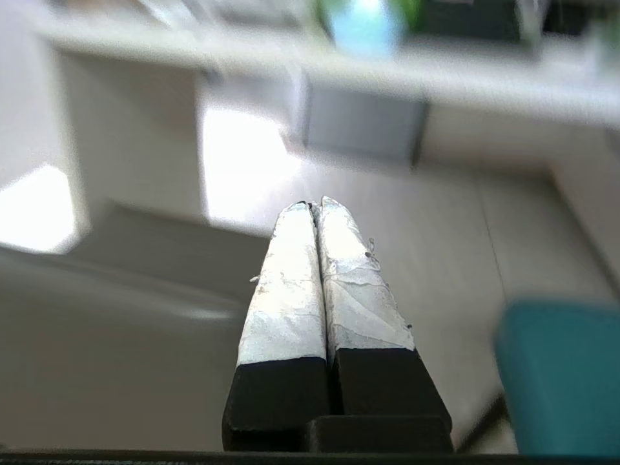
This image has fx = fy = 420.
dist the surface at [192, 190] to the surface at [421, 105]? Around 1.42 metres.
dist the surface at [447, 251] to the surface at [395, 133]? Around 0.86 metres.
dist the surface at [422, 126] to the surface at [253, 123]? Around 1.14 metres.
